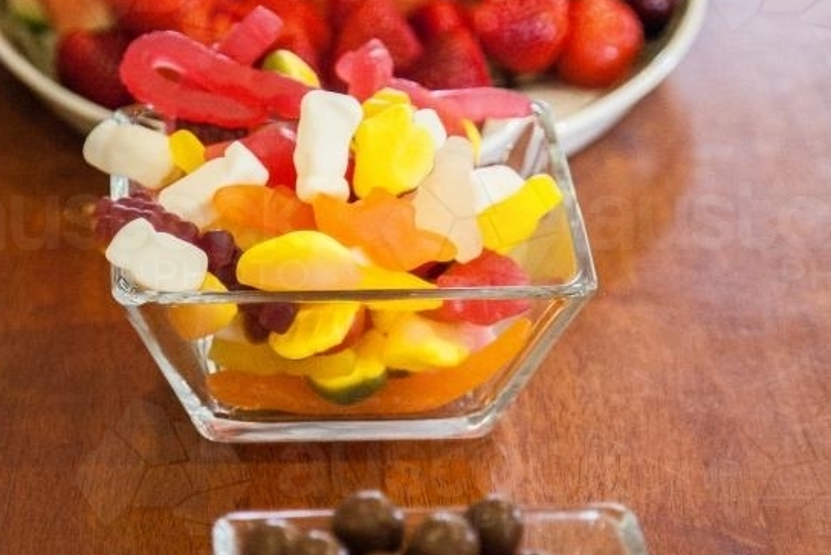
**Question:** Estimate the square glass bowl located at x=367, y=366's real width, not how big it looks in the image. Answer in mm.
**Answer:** 126 millimeters

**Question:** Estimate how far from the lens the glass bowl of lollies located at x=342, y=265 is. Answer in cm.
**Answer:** 70.0 centimeters

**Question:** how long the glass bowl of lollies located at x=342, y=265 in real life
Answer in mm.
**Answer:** 138 millimeters

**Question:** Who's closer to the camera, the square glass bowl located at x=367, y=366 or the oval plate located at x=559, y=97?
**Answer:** the square glass bowl

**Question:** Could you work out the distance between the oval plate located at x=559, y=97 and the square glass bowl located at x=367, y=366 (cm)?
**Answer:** 18.4 centimeters

